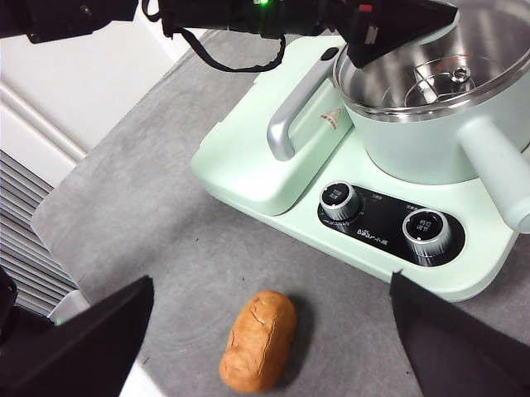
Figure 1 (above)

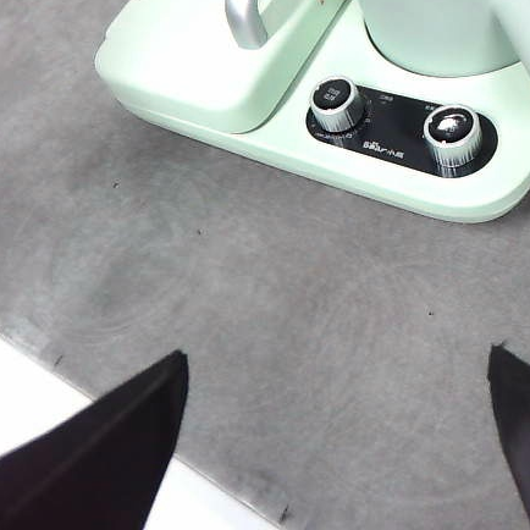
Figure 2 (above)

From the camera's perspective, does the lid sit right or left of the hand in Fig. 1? right
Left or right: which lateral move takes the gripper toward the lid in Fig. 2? left
